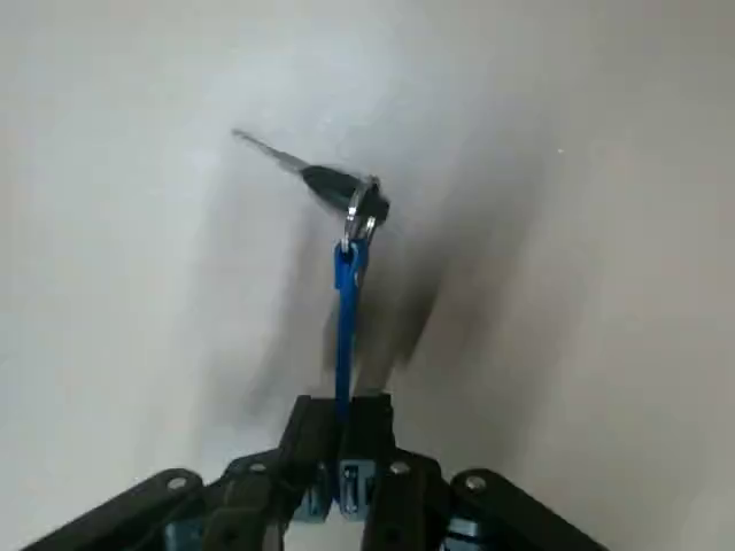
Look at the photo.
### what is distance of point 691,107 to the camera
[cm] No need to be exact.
18 cm

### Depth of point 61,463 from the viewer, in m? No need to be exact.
0.18 m

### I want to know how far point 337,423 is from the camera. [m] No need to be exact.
0.13 m

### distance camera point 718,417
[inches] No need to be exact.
8 in

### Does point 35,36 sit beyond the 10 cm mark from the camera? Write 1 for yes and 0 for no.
1

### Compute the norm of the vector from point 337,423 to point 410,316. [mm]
66 mm

